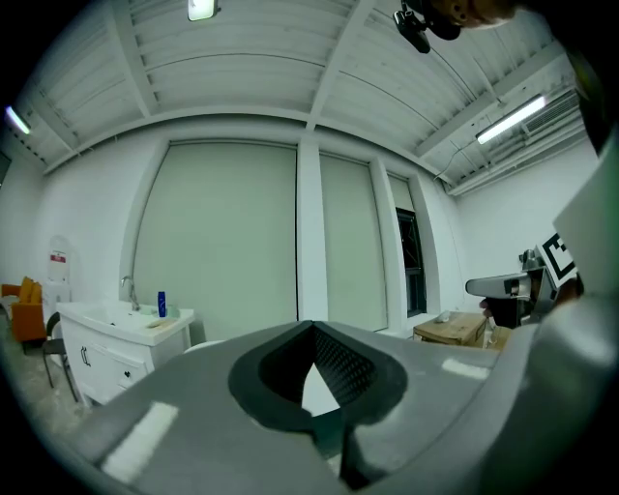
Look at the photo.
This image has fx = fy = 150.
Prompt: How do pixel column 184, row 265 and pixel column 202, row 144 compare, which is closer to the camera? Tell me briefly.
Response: Pixel column 184, row 265, it seems.

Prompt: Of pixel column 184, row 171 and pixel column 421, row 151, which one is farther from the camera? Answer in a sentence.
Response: Pixel column 421, row 151, it's more distant.

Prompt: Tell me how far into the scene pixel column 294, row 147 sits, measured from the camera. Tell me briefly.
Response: 4.8ft.

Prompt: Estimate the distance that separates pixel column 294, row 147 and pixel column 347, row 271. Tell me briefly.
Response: Roughly 4.8ft.

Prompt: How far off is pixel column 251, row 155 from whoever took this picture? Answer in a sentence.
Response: Its depth is about 4.3ft.

